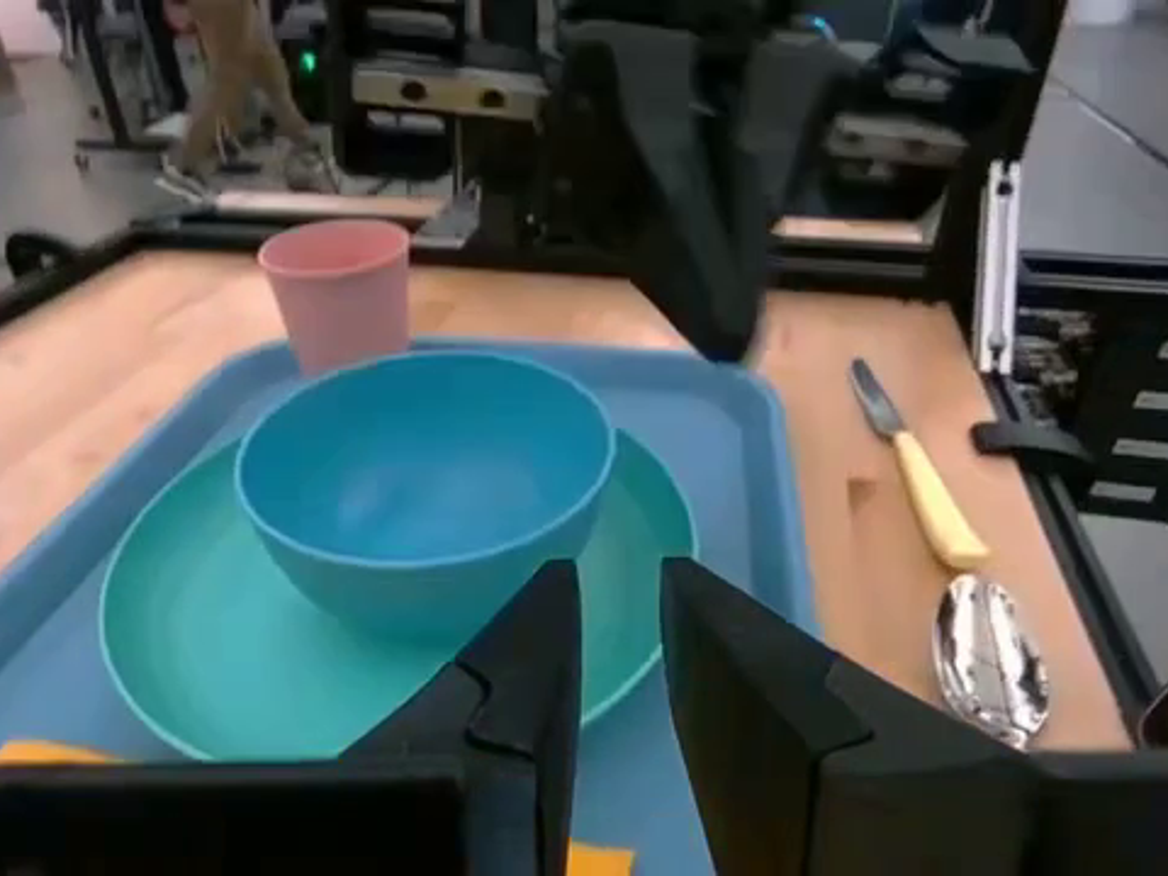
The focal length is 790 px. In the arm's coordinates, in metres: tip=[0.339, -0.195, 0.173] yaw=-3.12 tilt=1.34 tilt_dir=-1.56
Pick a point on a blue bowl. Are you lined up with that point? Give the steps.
Blue bowl: pixel (422, 470)
Spot straight below the gripper: below the image
Gap right in the image ≈ -0.061 m
Gap up in the image ≈ 0.226 m
Image right, in the arm's axes = (cos(yaw), sin(yaw)) = (cos(-3.12), sin(-3.12)) = (-1.000, -0.022)
Image up, in the arm's axes = (-sin(yaw), cos(yaw)) = (0.022, -1.000)
Move = gap right × image right + gap up × image up = -0.061 × (-1.000, -0.022) + 0.226 × (0.022, -1.000) = (0.066, -0.225) m
New position = tip + move = (0.339, -0.195) + (0.066, -0.225) = (0.405, -0.420) m
Length of the move = √(0.066² + (-0.225)²) = 0.234 m
Lined up (within 0.02 m)? 0.234 ≥ 0.02, so no
